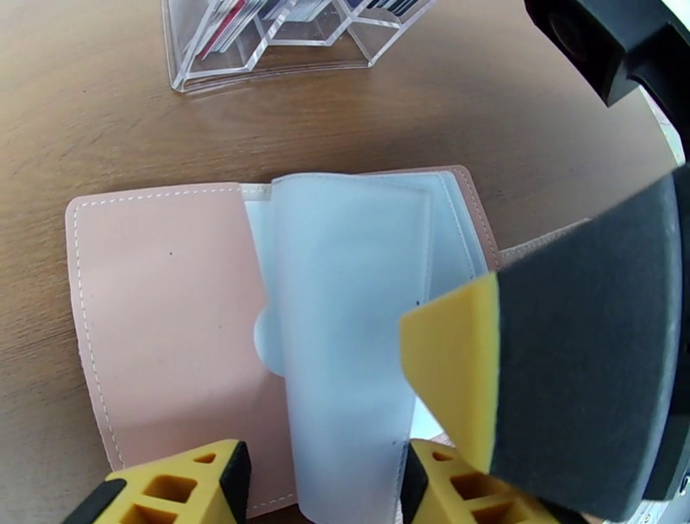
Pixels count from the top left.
How should I move, left or right, to get my gripper in line with the wallet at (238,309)?
Answer:
left
Give the depth of the wallet relative to the camera. Use inches. Leave out the unit.
Answer:
4.5
My camera shows the wallet; should I move up or down in this frame to point straight at it?
Answer:
up
